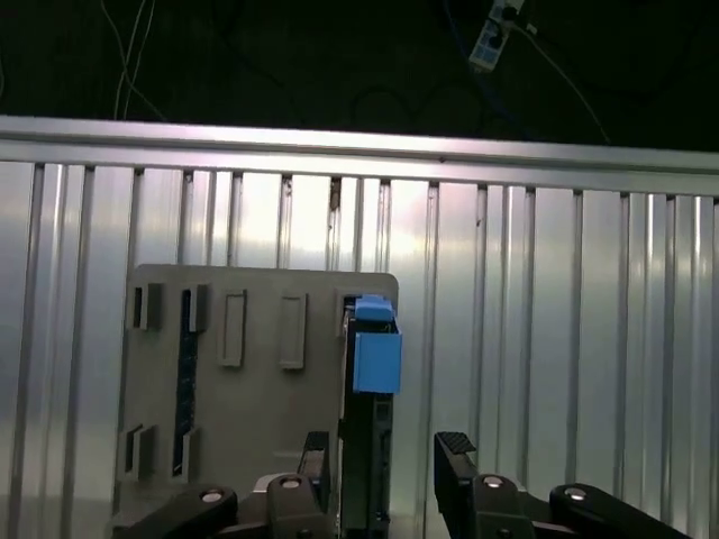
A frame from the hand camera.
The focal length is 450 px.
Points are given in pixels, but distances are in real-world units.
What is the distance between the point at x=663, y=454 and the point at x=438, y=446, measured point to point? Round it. 0.32 m.
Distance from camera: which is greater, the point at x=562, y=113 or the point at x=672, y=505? The point at x=562, y=113.
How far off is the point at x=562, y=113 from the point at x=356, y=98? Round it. 0.57 m.
